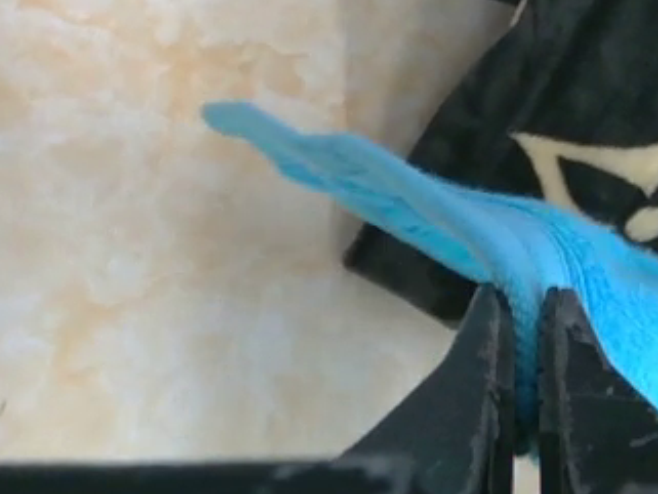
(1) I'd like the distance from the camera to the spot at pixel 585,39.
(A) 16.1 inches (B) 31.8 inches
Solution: A
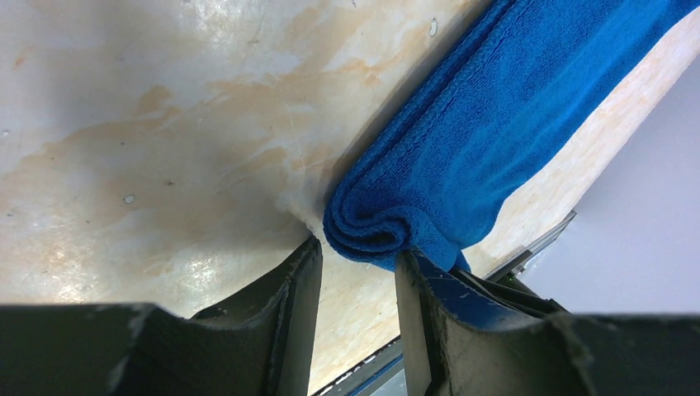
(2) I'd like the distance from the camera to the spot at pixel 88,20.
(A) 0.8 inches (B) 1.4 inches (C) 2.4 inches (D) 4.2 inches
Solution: C
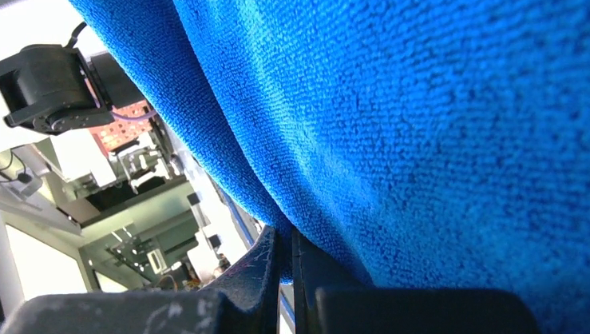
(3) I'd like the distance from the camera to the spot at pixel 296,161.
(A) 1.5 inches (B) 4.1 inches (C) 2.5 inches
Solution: B
